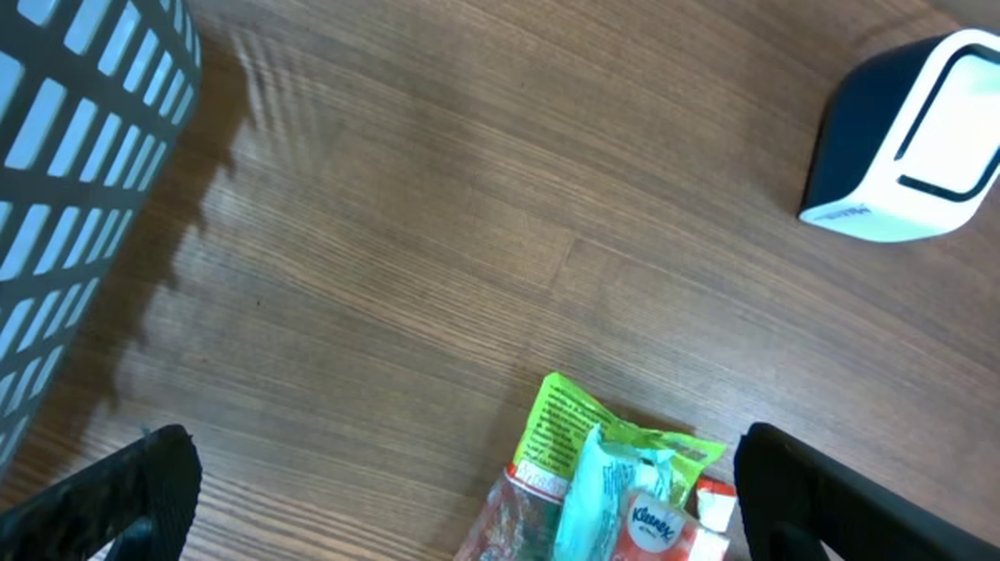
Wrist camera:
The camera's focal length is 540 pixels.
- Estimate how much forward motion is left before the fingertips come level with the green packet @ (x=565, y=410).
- 191 millimetres
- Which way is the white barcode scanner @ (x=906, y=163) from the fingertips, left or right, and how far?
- 268 millimetres to the right
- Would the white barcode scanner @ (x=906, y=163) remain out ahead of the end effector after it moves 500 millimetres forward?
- No
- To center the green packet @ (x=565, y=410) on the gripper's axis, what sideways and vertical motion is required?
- 60 millimetres to the right and 158 millimetres down
